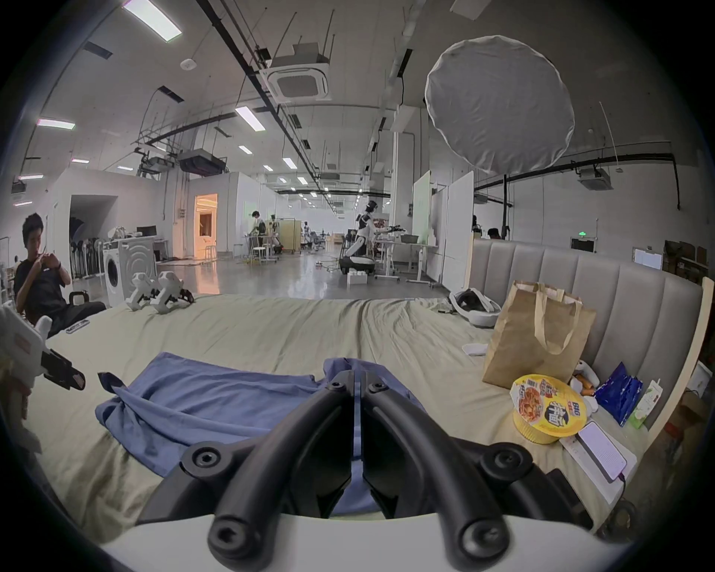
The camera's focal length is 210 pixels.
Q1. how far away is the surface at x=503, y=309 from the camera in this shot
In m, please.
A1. Around 0.390 metres

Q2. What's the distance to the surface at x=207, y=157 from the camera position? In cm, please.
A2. Around 466.5 centimetres

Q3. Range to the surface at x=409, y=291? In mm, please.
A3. Around 3310 millimetres

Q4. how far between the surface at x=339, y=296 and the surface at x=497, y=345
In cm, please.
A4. Around 262.4 centimetres

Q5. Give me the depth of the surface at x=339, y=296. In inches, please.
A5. Around 116.2 inches

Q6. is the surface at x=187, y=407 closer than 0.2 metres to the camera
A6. No

